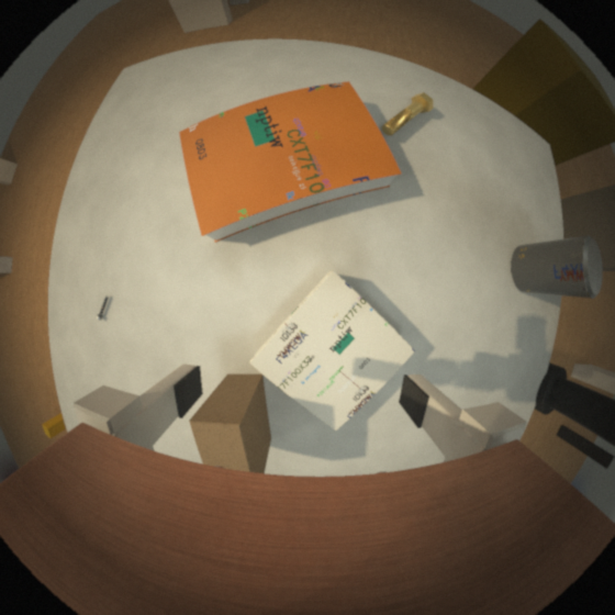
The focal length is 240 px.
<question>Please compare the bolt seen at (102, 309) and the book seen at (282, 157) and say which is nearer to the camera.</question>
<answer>The book.</answer>
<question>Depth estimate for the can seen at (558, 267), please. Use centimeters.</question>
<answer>14.8 centimeters.</answer>
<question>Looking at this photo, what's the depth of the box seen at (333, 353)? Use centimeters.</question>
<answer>19.7 centimeters.</answer>
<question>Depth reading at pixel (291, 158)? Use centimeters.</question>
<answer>18.4 centimeters.</answer>
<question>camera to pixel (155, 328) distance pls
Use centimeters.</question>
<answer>23.1 centimeters.</answer>
